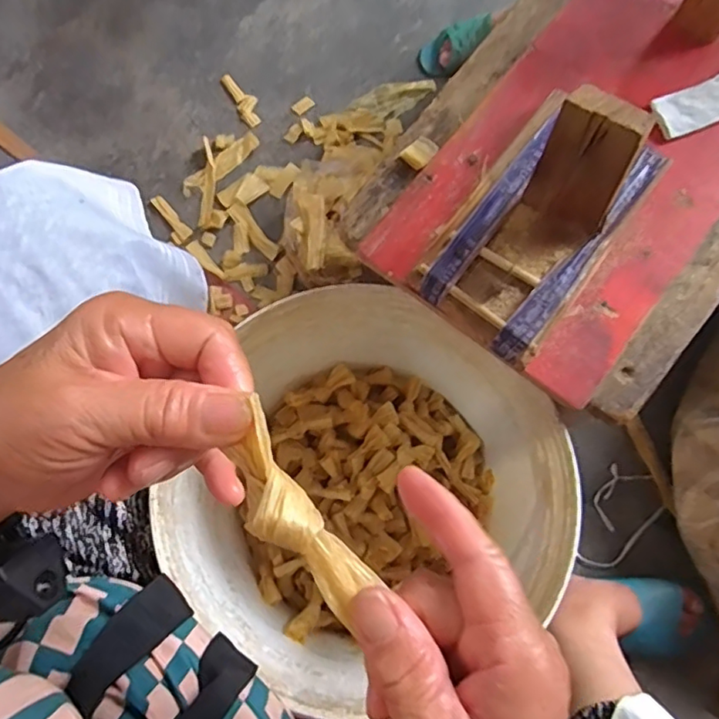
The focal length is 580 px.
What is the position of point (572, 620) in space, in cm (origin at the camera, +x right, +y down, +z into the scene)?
(21.8, 26.8, 59.0)

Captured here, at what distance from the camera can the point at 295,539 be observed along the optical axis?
0.199m

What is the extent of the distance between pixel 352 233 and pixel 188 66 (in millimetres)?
751

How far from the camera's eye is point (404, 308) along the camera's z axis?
1.519ft

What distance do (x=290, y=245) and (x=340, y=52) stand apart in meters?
0.385

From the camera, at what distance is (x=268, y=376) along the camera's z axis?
0.565m

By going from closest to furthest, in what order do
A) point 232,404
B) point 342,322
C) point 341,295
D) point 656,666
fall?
point 232,404
point 341,295
point 342,322
point 656,666

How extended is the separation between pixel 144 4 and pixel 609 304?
1002 mm

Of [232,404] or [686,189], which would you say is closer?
[232,404]

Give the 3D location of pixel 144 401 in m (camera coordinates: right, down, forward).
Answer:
(-0.073, 0.014, 0.195)

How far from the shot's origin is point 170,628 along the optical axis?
1.068 feet

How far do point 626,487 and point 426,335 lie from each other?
436 millimetres

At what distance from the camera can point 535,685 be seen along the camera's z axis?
180mm

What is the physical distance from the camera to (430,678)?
0.620 feet

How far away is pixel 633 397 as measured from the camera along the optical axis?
347 millimetres

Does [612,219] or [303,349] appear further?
[303,349]

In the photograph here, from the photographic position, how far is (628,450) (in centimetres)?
76.1

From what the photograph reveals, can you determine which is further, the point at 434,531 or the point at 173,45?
the point at 173,45

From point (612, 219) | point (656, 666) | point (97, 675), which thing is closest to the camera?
point (97, 675)

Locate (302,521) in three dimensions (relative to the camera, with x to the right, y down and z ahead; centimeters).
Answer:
(-2.0, 5.6, 20.0)

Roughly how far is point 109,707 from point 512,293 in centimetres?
30.4

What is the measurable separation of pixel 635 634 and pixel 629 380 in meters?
0.454

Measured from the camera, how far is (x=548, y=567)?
40.8 cm
